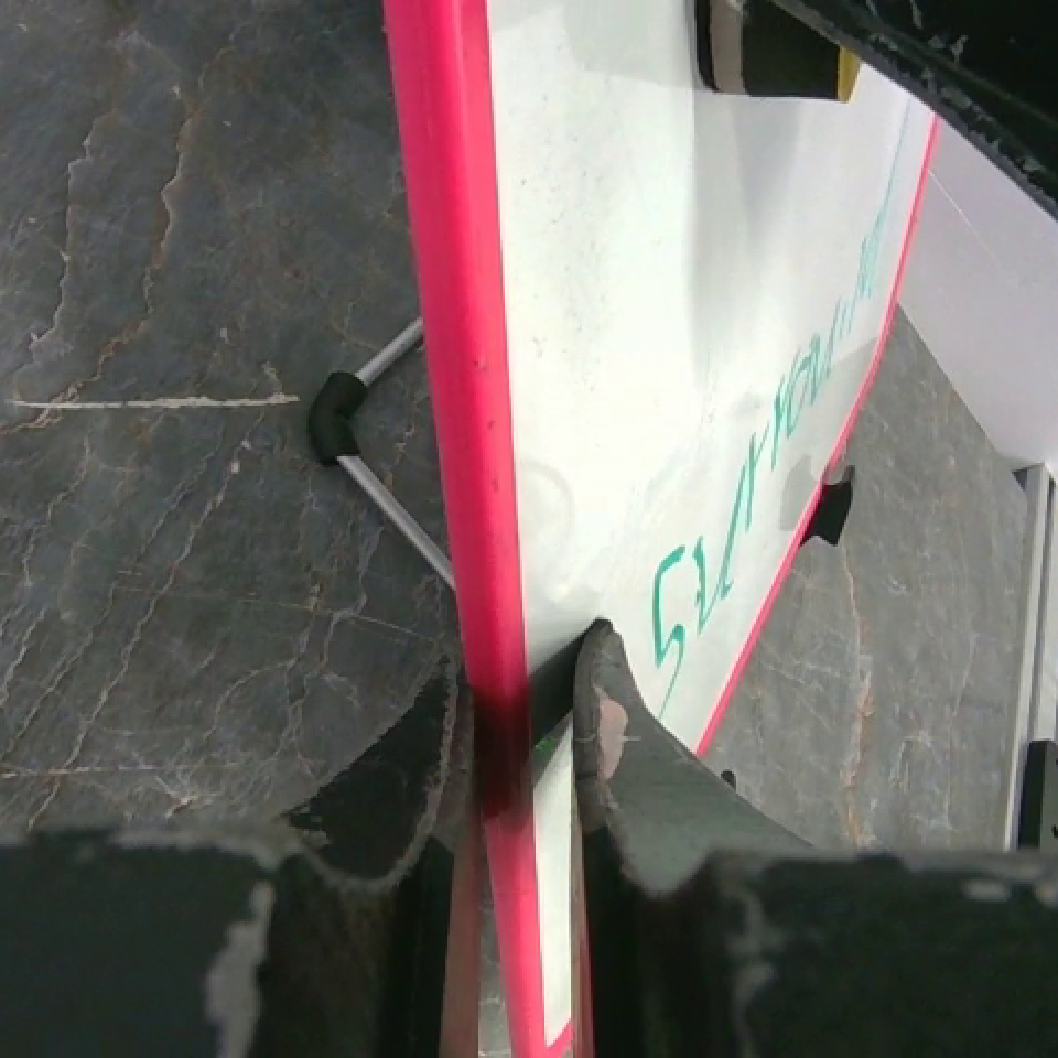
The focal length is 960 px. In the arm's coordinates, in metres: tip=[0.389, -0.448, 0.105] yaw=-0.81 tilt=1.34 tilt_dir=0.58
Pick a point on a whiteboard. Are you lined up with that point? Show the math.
Whiteboard: at (662, 225)
Spot straight below the gripper: (265, 740)
Error right in the picture ≈ -0.015 m, ignoring height (the point only appears right of the landing spot because of the viewpoint)
Error up in the picture ≈ 0.043 m
Picture right, in the arm's axes = (cos(yaw), sin(yaw)) = (cos(-0.81), sin(-0.81)) = (0.689, -0.724)
Picture up, in the arm's axes = (-sin(yaw), cos(yaw)) = (0.724, 0.689)
Move = error right × picture right + error up × picture up = -0.015 × (0.689, -0.724) + 0.043 × (0.724, 0.689) = (0.021, 0.040) m
Target = tip + move = (0.389, -0.448) + (0.021, 0.040) = (0.410, -0.408) m
Length of the move = √(0.021² + 0.040²) = 0.045 m
Lined up (within 0.02 m)? 0.045 ≥ 0.02, so no
